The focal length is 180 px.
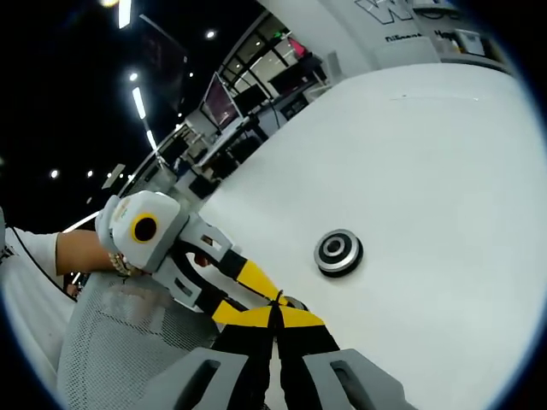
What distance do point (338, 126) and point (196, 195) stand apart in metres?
3.653

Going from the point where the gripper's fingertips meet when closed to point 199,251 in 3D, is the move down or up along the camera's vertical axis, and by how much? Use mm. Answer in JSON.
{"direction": "up", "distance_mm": 28}

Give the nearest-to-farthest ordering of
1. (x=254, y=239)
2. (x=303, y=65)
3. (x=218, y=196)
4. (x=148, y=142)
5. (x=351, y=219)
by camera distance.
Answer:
(x=351, y=219) → (x=254, y=239) → (x=218, y=196) → (x=303, y=65) → (x=148, y=142)

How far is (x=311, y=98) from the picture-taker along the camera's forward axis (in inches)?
62.46

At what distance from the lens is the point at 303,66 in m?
1.690

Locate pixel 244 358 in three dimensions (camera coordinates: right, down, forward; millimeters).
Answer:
(-11, 50, 49)

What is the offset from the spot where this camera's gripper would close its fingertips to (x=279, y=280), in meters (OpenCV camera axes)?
(-0.001, 0.007, 0.062)

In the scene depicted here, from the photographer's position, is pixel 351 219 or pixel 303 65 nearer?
pixel 351 219

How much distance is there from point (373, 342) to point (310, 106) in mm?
806

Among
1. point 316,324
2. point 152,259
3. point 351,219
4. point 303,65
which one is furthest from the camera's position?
point 303,65

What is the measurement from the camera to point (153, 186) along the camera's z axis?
4309 mm

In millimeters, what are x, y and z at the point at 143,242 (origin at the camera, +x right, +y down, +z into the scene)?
(-119, 23, 129)

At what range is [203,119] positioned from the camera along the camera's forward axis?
14.777 feet

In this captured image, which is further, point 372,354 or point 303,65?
point 303,65

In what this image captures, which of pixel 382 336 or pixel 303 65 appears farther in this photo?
pixel 303 65

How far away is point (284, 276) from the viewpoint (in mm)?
188

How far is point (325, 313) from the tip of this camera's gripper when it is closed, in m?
0.043

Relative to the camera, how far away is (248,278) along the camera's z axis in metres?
0.141

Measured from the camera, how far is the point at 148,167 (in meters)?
4.219

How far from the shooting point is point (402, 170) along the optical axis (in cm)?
17.7

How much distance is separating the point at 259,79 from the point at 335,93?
11.839 feet

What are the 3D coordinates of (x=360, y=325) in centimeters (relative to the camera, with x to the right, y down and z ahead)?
(6.4, 8.3, 10.9)

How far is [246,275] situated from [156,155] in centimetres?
572.6

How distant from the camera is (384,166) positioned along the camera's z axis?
20.1 cm

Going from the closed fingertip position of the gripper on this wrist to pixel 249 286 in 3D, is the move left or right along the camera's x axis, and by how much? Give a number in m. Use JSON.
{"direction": "left", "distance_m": 0.025}

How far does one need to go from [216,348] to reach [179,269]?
0.396 ft

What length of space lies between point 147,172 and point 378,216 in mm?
5750
